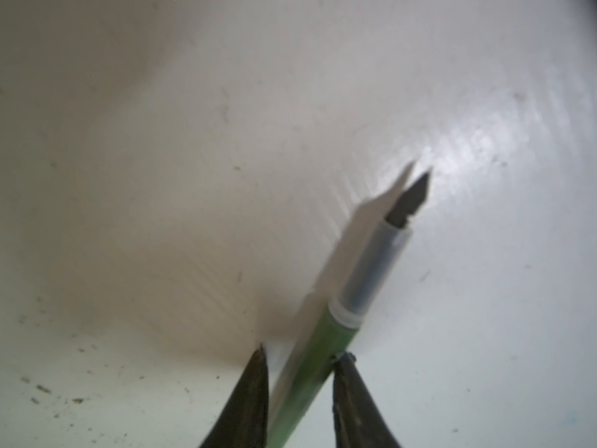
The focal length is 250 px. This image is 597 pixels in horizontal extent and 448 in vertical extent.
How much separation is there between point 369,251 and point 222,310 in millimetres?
52

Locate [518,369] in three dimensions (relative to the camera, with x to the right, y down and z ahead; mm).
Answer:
(85, 53, 95)

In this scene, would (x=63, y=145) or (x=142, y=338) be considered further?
(x=142, y=338)

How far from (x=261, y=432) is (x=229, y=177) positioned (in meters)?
0.076

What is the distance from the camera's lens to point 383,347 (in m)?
0.092

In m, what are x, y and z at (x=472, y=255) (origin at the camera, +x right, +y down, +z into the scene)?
(0.052, 0.009, 0.073)

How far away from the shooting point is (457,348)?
0.298ft

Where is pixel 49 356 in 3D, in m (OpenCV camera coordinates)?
(-0.095, 0.047, 0.097)

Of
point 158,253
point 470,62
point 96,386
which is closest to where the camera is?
point 470,62

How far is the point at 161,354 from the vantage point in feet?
0.314

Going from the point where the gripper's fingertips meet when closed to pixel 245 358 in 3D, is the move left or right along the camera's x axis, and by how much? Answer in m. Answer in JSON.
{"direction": "left", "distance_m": 0.021}

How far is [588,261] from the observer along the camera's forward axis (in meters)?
0.073

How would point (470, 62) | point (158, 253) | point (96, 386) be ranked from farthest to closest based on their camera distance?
point (96, 386), point (158, 253), point (470, 62)

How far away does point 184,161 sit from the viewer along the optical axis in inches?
2.48

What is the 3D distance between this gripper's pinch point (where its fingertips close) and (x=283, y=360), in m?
0.007

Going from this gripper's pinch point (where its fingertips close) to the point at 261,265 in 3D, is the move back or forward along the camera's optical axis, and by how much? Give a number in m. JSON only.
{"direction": "back", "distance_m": 0.017}

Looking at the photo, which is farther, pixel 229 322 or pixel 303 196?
pixel 229 322

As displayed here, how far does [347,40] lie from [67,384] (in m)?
0.153

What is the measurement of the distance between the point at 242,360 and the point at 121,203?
0.067m

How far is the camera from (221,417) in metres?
0.064

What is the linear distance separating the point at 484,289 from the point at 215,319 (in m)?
0.089

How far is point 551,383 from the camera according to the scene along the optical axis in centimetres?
9.9

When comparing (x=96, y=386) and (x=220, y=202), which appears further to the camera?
(x=96, y=386)

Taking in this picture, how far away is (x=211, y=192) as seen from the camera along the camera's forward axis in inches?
2.62

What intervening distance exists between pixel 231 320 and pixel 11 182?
0.230 feet

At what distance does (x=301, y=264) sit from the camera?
7.7 centimetres

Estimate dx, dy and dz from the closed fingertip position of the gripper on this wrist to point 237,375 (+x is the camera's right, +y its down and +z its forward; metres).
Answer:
(-0.025, 0.006, 0.006)
